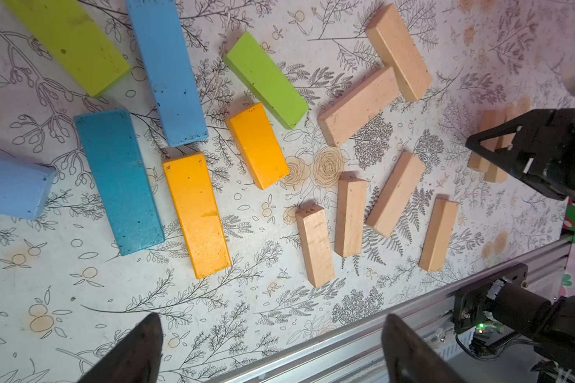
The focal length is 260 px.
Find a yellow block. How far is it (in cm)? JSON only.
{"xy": [188, 175], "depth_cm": 18.5}
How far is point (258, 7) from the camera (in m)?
0.198
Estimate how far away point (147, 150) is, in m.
0.184
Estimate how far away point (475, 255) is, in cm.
40.0
